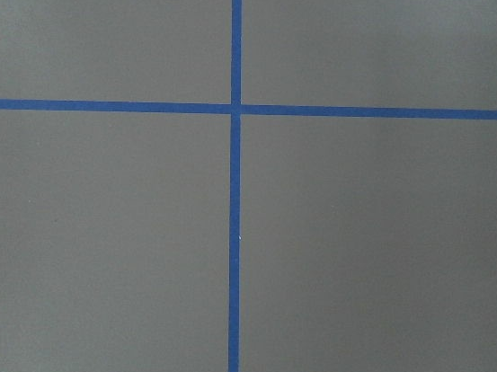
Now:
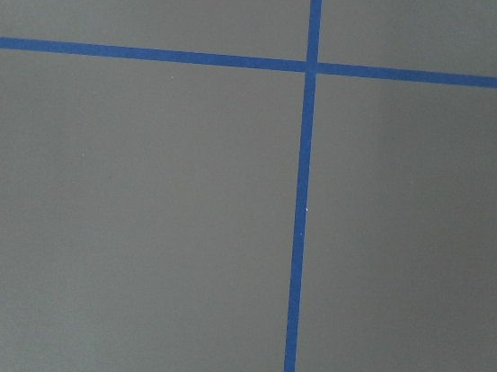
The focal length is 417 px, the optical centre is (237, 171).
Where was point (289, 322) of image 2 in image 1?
[231, 343]
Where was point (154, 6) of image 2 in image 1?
[90, 63]
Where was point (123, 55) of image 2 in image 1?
[64, 108]
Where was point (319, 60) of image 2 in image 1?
[242, 102]
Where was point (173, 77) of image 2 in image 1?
[110, 125]
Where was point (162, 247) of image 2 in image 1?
[108, 282]
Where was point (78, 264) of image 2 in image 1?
[30, 304]
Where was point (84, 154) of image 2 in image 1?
[30, 200]
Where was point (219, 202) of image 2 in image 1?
[159, 236]
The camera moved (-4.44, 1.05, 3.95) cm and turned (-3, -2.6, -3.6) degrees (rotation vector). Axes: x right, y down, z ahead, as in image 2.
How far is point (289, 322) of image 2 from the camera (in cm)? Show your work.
Same point in image 1: (231, 343)
Lens distortion: small
With the camera's turn undone = (231, 343) rotated by (3, 2.6, 3.6) degrees = (240, 318)
Parallax in x = 240 - 289 = -49 px
Pixels from centre = 240 - 237 = 3 px
Depth = (focal length · move right - pixels from centre · move ahead) / parallax = (417 · (-4.44) - 3 · 3.95) / (-49) = (-1851.48 - 11.85) / (-49) = -1863.33 / (-49) = 38.0 cm
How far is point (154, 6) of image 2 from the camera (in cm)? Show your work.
Same point in image 1: (90, 63)
Lens distortion: small
With the camera's turn undone = (90, 63) rotated by (3, 2.6, 3.6) degrees = (117, 33)
Parallax in x = 117 - 154 = -37 px
Pixels from centre = 117 - 237 = -120 px
Depth = (focal length · move right - pixels from centre · move ahead) / parallax = (417 · (-4.44) - (-120) · 3.95) / (-37) = (-1851.48 - (-474)) / (-37) = -1377.48 / (-37) = 37.2 cm
